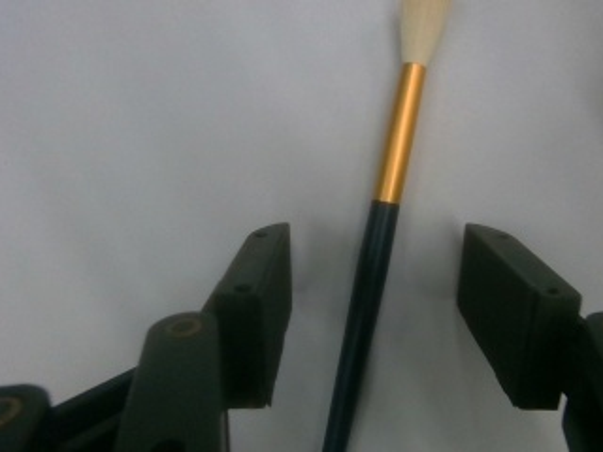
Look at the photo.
Question: Checking: how far is pixel <34, 31> from my camera right now? Roughly is fine.
Answer: 125 mm

Question: I'd like the distance from the camera to the thin brush at <383, 200>. Roughly is fine.
Answer: 108 mm

Question: What's the z-distance of pixel <68, 266> from the camera? Roughly is fine.
Answer: 128 mm

